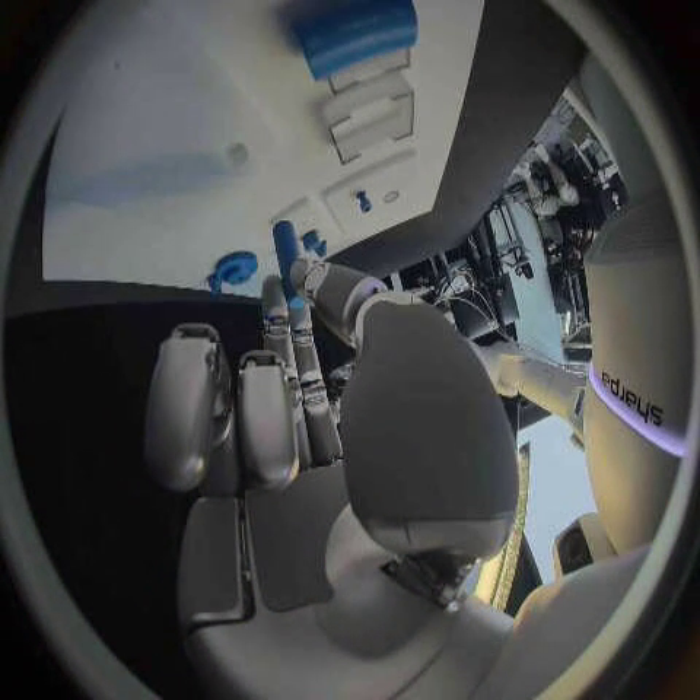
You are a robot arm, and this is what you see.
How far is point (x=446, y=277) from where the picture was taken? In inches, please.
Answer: Around 48.1 in.
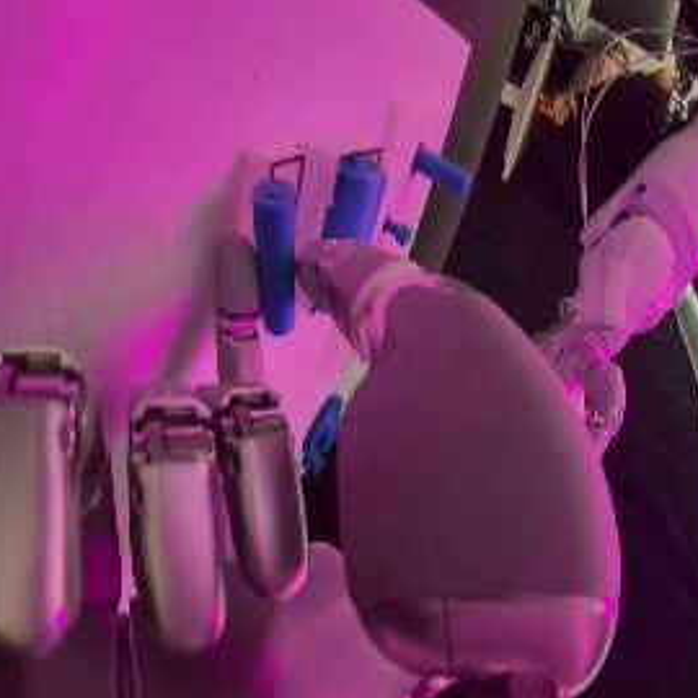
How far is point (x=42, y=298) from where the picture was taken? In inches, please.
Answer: Around 2.6 in.
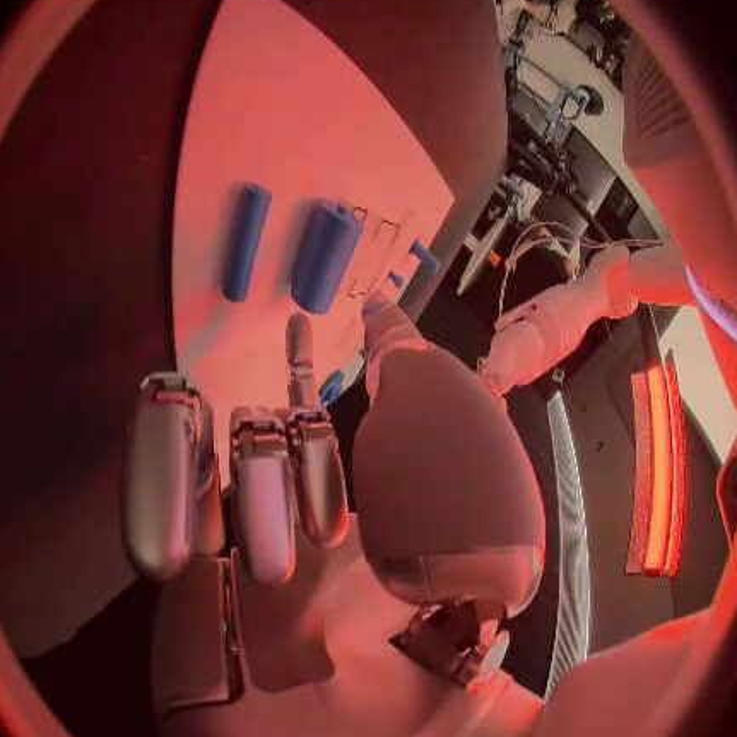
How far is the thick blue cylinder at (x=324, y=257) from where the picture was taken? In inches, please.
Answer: Around 5.5 in.
